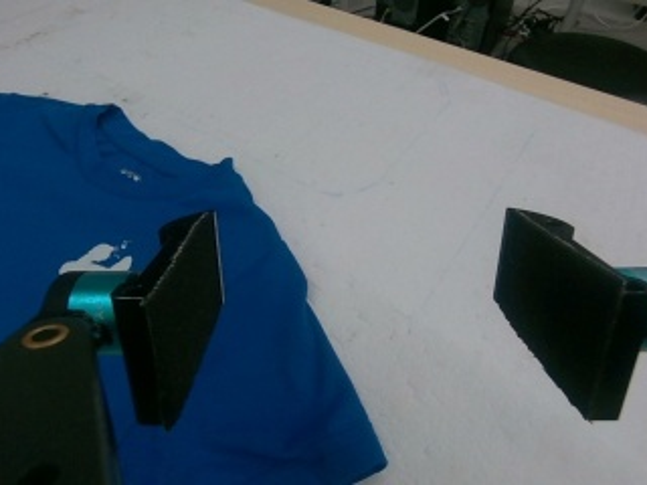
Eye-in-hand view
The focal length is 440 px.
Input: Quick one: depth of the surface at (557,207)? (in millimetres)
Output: Roughly 293 millimetres
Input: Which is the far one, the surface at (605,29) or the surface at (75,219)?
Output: The surface at (605,29)
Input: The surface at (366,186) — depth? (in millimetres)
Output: Roughly 304 millimetres
